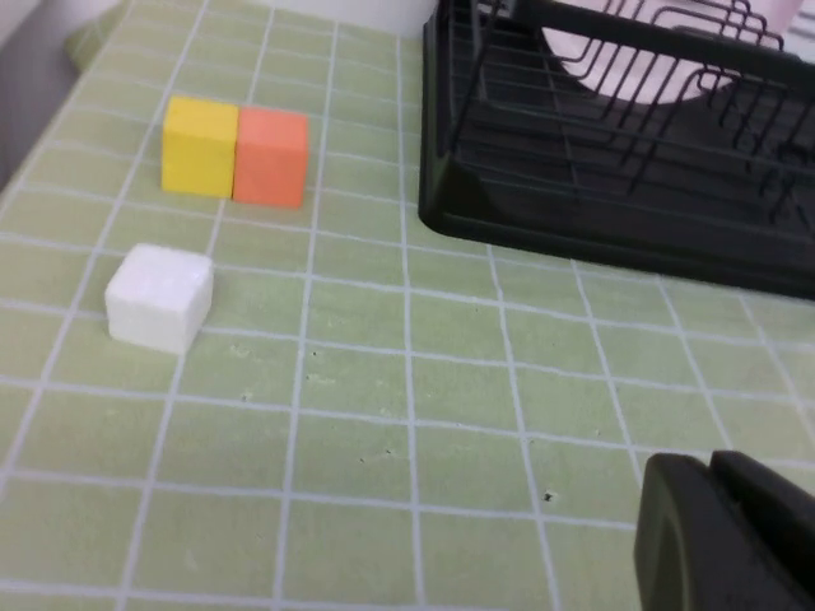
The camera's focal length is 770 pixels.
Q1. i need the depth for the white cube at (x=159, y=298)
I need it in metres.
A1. 0.314 metres

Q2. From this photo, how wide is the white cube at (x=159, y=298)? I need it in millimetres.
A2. 44 millimetres

